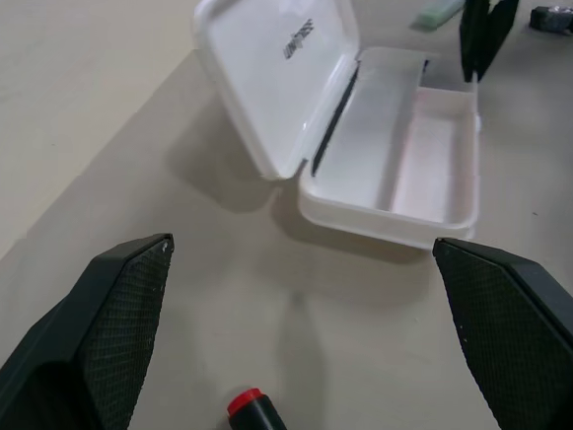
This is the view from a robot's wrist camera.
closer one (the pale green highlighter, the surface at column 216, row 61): The surface at column 216, row 61.
